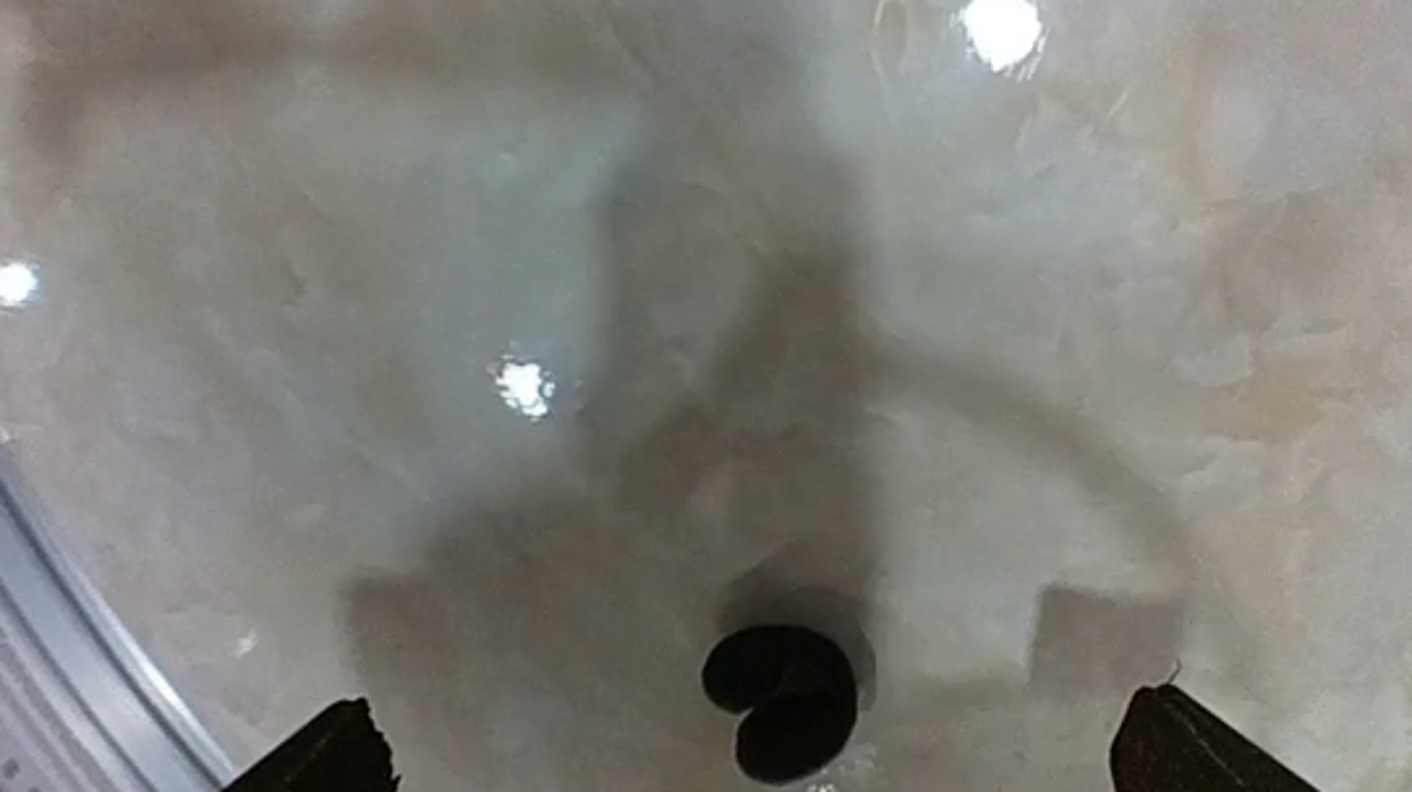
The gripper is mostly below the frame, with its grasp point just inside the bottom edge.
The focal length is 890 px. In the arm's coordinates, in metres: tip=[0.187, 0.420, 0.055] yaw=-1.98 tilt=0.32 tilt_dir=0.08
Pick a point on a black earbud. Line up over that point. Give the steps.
Black earbud: at (777, 675)
Going straight down, the gripper lands at: (793, 598)
Error right in the picture ≈ -0.002 m
Error up in the picture ≈ -0.011 m
Picture right, in the arm's axes = (cos(yaw), sin(yaw)) = (cos(-1.98), sin(-1.98)) = (-0.398, -0.917)
Picture up, in the arm's axes = (-sin(yaw), cos(yaw)) = (0.917, -0.398)
Move = error right × picture right + error up × picture up = -0.002 × (-0.398, -0.917) + (-0.011) × (0.917, -0.398) = (-0.009, 0.006) m
New position = tip + move = (0.187, 0.420) + (-0.009, 0.006) = (0.178, 0.426) m
Distance to move = √((-0.009)² + 0.006²) = 0.011 m
Lined up before moving (within 0.02 m)? 0.011 < 0.02, so yes
